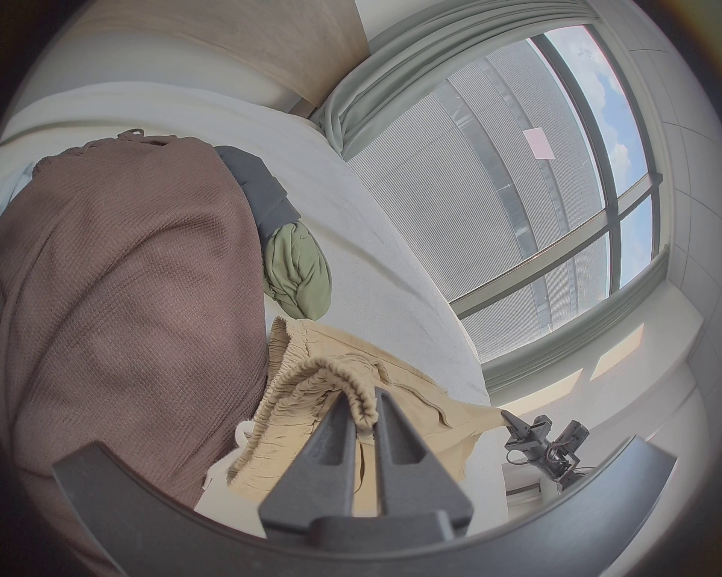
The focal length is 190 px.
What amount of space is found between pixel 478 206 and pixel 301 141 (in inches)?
41.96

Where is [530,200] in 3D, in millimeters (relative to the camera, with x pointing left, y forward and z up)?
(-1110, 955, 581)

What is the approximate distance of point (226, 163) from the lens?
0.16 meters

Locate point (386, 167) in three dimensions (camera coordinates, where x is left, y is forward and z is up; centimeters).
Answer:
(-15.1, 101.1, 70.1)

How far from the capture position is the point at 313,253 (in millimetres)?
240

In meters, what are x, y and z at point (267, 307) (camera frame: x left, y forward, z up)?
(0.102, 0.202, -0.021)

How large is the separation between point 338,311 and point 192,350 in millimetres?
211

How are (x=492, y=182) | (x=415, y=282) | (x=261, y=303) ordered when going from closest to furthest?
(x=261, y=303), (x=415, y=282), (x=492, y=182)

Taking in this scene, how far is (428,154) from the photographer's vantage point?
3.072 feet

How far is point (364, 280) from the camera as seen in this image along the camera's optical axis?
408mm

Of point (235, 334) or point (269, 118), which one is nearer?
point (235, 334)

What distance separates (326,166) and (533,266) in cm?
148.8

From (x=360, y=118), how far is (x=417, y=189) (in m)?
0.52

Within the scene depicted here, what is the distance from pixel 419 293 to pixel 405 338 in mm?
317

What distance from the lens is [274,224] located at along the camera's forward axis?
7.94 inches

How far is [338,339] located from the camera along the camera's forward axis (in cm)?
23.6

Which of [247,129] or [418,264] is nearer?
[247,129]

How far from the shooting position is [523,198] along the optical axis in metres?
0.96

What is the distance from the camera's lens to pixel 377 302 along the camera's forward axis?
40.9cm

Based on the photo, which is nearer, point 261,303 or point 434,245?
point 261,303

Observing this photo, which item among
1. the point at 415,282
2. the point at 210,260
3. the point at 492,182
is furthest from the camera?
the point at 492,182

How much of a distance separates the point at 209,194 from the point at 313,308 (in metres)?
0.16

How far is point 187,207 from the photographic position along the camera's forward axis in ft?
0.34
